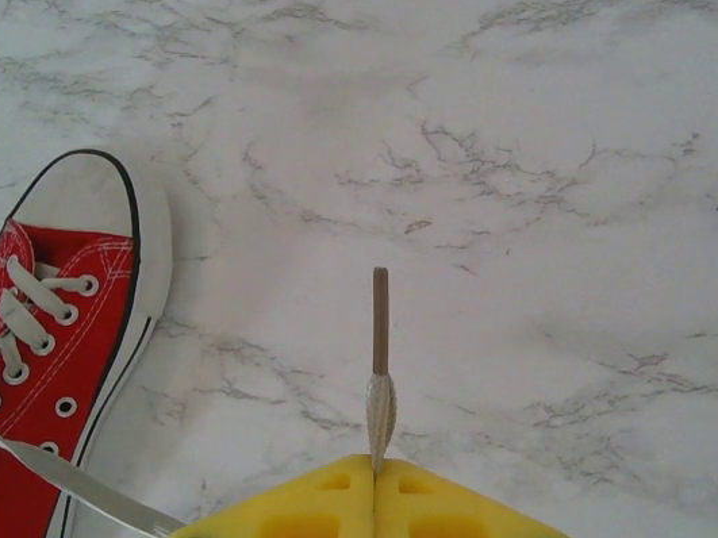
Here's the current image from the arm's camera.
Where along the depth axis is the point at x=346, y=271, counting from the camera?
A. 13.9 cm
B. 27.8 cm

B

Which is the more distant of the point at x=678, y=160 and the point at x=234, y=93?
A. the point at x=234, y=93
B. the point at x=678, y=160

A

Can you tell how far the point at x=314, y=523 is from the camera?
A. 4.3 cm
B. 7.1 cm

B

Please report the distance between the lens and the point at x=200, y=437.
A. 25.9 cm
B. 52.8 cm

A

Tell me how far it is between the point at x=346, y=271 and the point at x=200, y=437.
A. 23.8 cm
B. 5.0 cm
C. 10.9 cm
D. 51.6 cm

C

How far does the point at x=678, y=160 sit from the point at x=234, y=93?
A. 25.1 cm
B. 40.9 cm
C. 108.4 cm
D. 66.6 cm

A

So how far away from us is the point at x=538, y=112 in this picture?
A. 57.0 cm
B. 29.5 cm

B

Next, the distance between the point at x=314, y=523 and the point at x=538, y=112.
A. 12.8 cm
B. 27.6 cm

B

